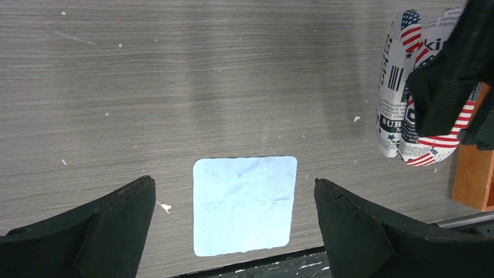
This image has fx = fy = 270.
Input: How far forward, along the gripper's axis, is the light blue square cloth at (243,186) from the tips of the jaws? I need it in cm. Roughly is fine. Just the number.
Output: 11
